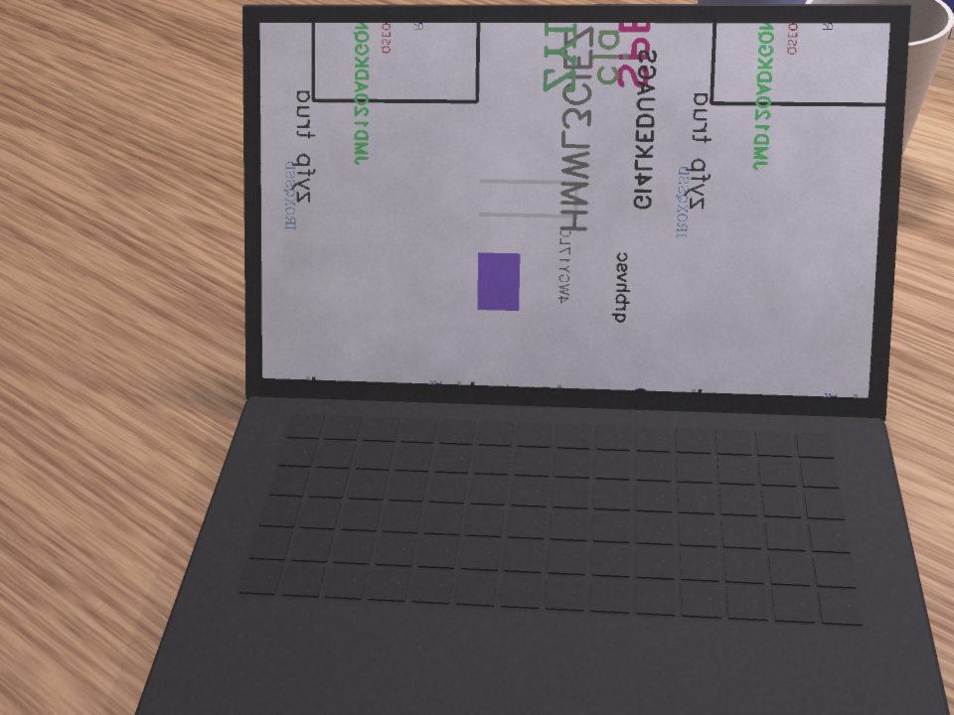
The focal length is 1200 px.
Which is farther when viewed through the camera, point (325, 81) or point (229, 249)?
point (229, 249)

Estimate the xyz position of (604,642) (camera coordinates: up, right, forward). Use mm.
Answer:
(-117, 52, 491)

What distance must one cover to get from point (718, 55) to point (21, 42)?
633 mm

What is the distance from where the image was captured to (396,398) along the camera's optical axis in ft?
1.99

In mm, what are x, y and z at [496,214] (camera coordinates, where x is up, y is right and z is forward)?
(70, 10, 588)

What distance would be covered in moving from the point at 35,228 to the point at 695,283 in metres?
0.43

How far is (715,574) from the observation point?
0.51 meters

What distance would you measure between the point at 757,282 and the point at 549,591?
0.606 feet

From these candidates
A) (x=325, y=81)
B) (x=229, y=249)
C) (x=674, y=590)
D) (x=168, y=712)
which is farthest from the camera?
(x=229, y=249)

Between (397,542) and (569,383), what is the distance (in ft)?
0.40

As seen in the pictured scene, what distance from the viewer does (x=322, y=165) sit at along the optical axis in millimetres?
595

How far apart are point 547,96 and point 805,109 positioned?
0.12 meters

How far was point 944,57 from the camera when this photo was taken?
2.863ft

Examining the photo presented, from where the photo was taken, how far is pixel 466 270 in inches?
23.36

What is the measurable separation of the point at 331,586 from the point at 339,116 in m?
0.23

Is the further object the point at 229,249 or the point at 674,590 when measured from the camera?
the point at 229,249

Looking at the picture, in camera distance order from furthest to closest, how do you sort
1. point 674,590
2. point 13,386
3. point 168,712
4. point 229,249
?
1. point 229,249
2. point 13,386
3. point 674,590
4. point 168,712

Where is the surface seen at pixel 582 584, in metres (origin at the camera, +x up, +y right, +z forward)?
(-0.097, 0.045, 0.513)

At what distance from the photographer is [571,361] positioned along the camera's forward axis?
59.3cm

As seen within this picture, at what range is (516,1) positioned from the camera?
3.204 ft

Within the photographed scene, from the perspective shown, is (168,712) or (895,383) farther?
(895,383)

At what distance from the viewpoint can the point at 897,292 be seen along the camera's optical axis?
0.67 meters

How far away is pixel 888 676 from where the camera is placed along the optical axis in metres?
0.47
